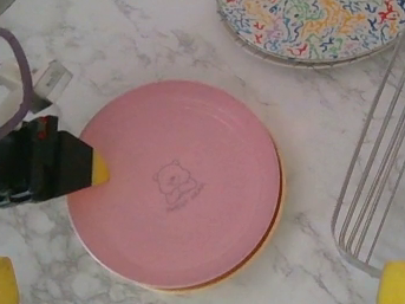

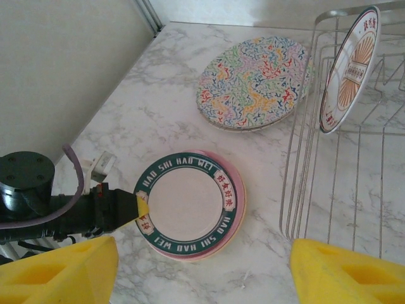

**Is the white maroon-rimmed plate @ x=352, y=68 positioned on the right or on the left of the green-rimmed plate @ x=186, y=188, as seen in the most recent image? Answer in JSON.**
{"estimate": "right"}

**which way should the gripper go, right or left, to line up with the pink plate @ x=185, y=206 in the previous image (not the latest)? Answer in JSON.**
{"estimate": "left"}

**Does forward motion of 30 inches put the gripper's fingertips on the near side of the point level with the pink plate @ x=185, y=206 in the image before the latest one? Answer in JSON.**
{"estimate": false}

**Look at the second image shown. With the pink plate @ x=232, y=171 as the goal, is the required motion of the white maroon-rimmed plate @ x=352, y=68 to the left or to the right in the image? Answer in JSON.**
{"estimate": "left"}

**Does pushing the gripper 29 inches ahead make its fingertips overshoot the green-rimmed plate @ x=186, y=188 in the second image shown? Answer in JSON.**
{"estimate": true}

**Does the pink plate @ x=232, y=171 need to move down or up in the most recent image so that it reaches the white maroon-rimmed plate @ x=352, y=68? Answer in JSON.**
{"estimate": "up"}

